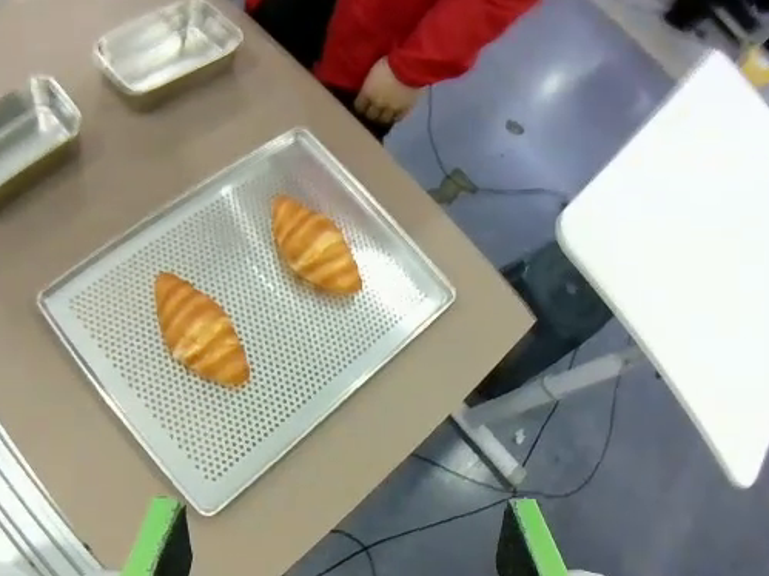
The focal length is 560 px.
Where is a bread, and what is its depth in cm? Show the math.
Position in the image: (196, 327)
Endpoints: (155, 299), (249, 372)
Span in the image = sqrt((249 - 155)^2 + (372 - 299)^2) = 119 px
True span ≈ 12.9 cm
Distance from the camera = focal length * true span / span in the image = 560 * 12.9 / 119 = 60.7 cm
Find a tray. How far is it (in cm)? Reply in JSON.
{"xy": [316, 345], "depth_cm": 63.6}
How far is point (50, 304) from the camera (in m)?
0.563
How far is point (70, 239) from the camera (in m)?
0.590
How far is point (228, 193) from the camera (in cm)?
66.0
